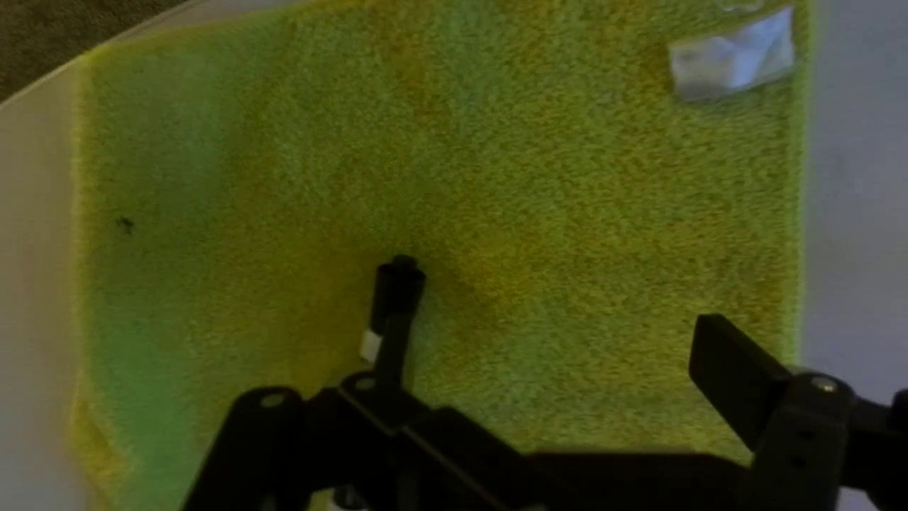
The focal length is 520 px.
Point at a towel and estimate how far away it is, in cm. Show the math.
Pixel: (316, 137)
Edges: (74, 255), (800, 255)
Apparent span = 800 - 74 = 726 px
Actual span ≈ 28.6 cm
Depth = focal length * actual span / apparent span = 520 * 28.6 / 726 = 20.5 cm
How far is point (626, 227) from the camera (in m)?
0.189
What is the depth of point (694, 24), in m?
0.171
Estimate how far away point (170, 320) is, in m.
0.227
